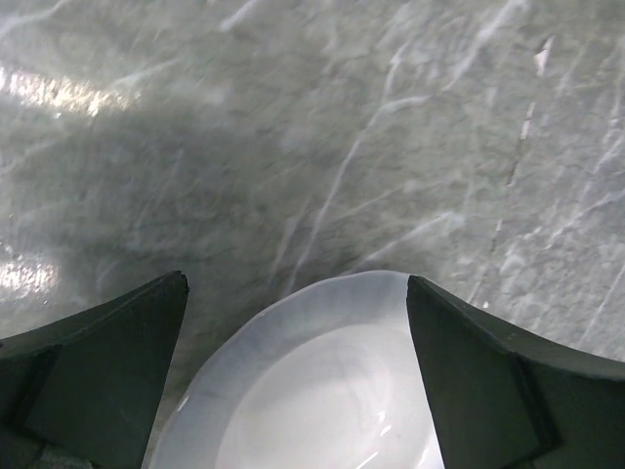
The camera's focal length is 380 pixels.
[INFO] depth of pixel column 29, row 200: 14 centimetres
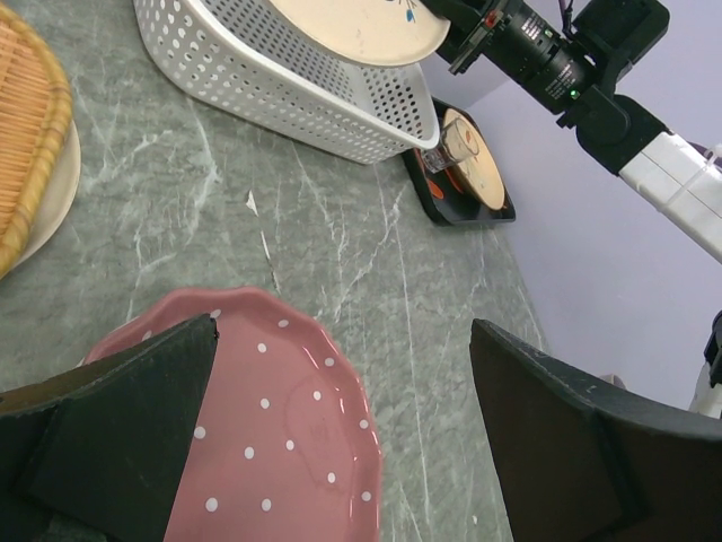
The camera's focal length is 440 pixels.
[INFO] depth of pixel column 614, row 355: 79 centimetres
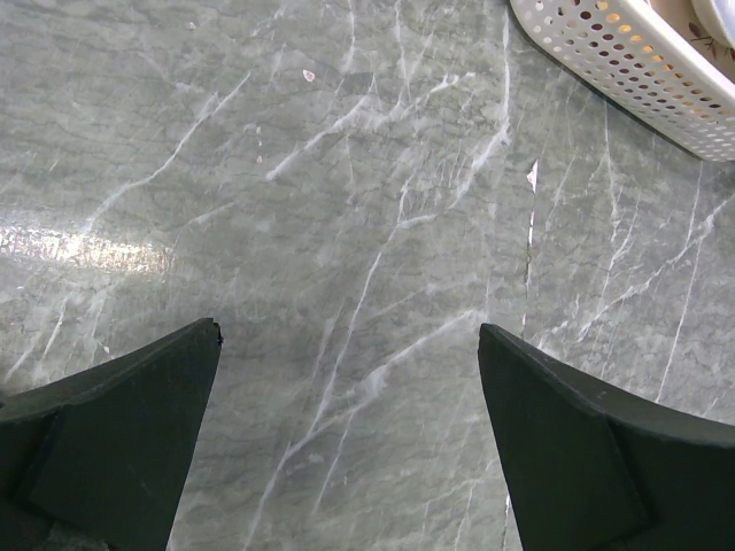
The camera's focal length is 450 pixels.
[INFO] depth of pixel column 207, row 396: 14 centimetres
